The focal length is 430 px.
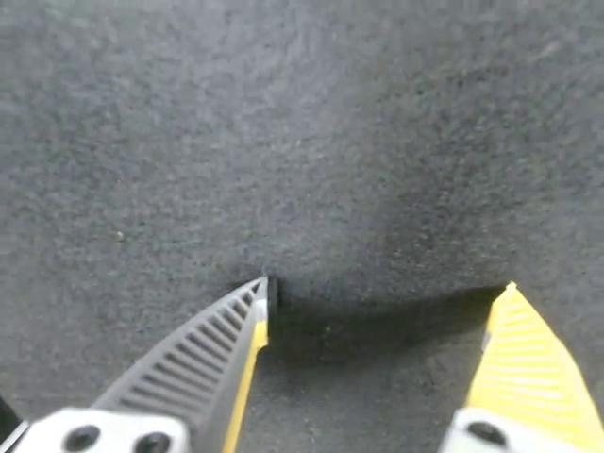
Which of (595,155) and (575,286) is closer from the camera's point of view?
(595,155)

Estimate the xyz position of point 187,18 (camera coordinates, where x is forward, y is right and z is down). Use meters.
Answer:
(0.083, -0.020, -0.039)

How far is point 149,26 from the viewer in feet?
0.28

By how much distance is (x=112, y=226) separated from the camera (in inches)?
4.18

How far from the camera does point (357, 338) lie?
0.13 meters

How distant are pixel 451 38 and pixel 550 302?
3.14 inches

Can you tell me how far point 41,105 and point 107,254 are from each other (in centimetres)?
3.9

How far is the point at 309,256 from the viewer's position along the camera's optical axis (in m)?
0.11

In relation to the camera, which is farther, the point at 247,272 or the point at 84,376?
the point at 84,376

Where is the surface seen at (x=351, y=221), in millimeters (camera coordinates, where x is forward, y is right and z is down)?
(108, 15, 0)

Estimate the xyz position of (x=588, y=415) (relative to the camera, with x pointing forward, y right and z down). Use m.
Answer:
(0.079, 0.055, 0.036)

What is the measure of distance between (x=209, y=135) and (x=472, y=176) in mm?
61

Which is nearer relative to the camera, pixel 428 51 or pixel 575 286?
pixel 428 51

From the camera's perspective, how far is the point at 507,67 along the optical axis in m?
0.09

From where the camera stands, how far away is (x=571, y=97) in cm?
9.0

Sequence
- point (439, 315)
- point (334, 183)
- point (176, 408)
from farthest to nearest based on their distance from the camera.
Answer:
point (439, 315) → point (334, 183) → point (176, 408)

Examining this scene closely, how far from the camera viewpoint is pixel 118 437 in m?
0.07

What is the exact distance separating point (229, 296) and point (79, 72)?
60 mm

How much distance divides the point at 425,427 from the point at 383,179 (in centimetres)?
9.9

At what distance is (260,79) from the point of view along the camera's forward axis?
8.9 centimetres

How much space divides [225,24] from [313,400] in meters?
0.12

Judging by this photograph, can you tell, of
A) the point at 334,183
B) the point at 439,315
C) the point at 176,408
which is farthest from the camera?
the point at 439,315

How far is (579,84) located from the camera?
88 millimetres
